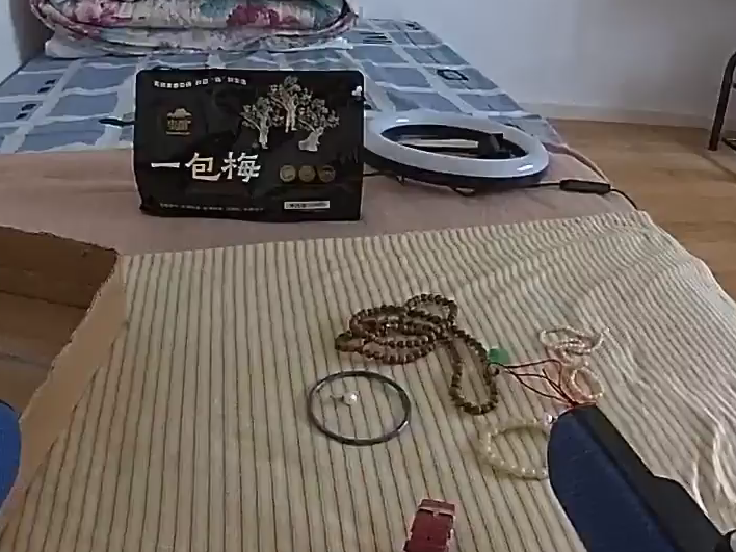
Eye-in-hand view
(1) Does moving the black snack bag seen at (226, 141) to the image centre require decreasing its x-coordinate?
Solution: No
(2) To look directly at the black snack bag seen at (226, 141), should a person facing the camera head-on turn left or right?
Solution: Right
